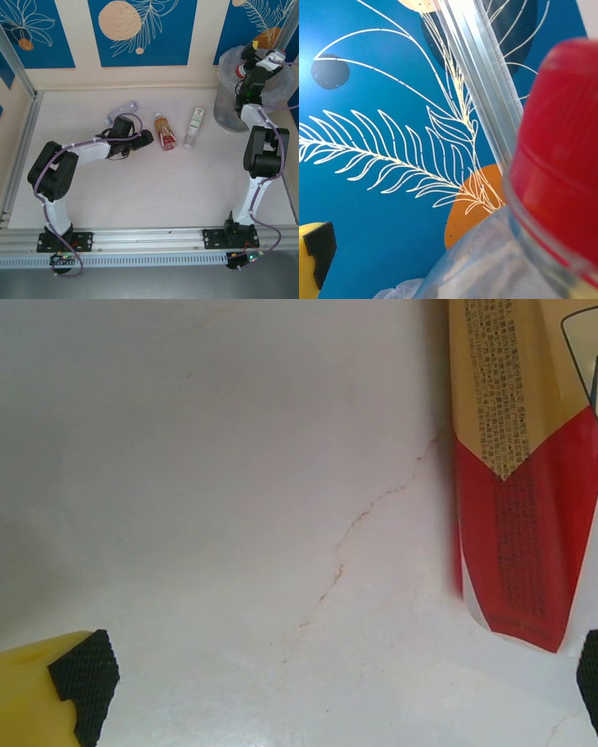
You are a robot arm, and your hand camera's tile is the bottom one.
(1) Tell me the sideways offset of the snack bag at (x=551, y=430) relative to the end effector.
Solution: Right 6.1 centimetres
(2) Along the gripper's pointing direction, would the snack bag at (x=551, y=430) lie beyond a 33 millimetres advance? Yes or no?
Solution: Yes
